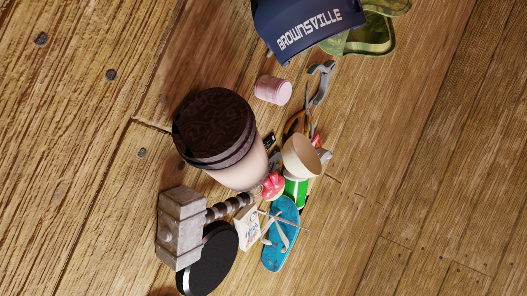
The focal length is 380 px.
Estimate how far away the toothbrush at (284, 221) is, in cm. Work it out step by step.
Opposite edges: (257, 212), (309, 229)
Actual size across the line of sight: about 16.5 cm
Size in the image = sqrt((309 - 257)^2 + (229 - 212)^2) = 55 px
Depth = focal length * actual size / size in the image = 380 * 16.5 / 55 = 114.0 cm
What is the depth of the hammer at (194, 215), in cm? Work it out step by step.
Opposite edges: (248, 192), (174, 271)
Actual size across the line of sight: about 26.9 cm
Size in the image = sqrt((248 - 174)^2 + (271 - 192)^2) = 108 px
Depth = focal length * actual size / size in the image = 380 * 26.9 / 108 = 94.6 cm
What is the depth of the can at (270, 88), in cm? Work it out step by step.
Opposite edges: (254, 83), (291, 95)
Actual size across the line of sight: about 9.8 cm
Size in the image = sqrt((291 - 254)^2 + (95 - 83)^2) = 39 px
Depth = focal length * actual size / size in the image = 380 * 9.8 / 39 = 95.5 cm
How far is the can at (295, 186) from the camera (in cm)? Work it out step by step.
Opposite edges: (284, 168), (299, 210)
Actual size across the line of sight: about 14.7 cm
Size in the image = sqrt((299 - 284)^2 + (210 - 168)^2) = 45 px
Depth = focal length * actual size / size in the image = 380 * 14.7 / 45 = 124.1 cm
